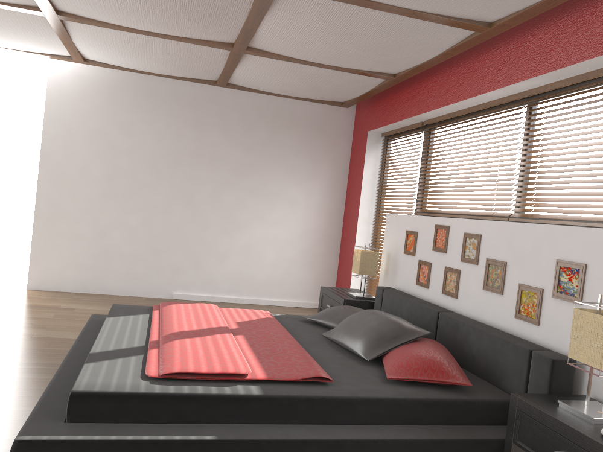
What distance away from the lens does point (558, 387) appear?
2.51 m

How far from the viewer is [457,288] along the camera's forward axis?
3677mm

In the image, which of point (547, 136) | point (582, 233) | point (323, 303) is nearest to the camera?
point (582, 233)

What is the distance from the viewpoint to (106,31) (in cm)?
420

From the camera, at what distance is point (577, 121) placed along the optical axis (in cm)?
316

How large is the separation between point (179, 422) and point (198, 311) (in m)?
1.49

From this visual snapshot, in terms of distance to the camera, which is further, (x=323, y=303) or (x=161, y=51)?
(x=323, y=303)

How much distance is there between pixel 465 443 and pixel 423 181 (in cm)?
300

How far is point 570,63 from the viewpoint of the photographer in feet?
9.83

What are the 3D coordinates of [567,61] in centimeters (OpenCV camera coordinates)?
(150, -93, 302)

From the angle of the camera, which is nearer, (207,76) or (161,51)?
(161,51)

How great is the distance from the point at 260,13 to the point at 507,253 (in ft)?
7.06

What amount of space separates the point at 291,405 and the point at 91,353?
1045 mm

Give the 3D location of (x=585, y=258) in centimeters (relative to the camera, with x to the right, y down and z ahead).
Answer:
(139, 16, 262)

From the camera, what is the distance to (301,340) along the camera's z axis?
342cm

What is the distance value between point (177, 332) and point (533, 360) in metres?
1.89

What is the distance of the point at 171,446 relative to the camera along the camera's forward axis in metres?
2.07

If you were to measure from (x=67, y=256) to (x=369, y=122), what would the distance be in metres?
3.57

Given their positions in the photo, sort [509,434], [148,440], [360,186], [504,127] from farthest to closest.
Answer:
1. [360,186]
2. [504,127]
3. [509,434]
4. [148,440]

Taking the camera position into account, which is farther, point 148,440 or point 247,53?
point 247,53

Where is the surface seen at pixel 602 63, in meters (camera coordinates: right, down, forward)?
(1.63, -0.88, 2.89)

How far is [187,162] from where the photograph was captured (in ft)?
19.6

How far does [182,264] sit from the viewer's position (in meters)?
6.01
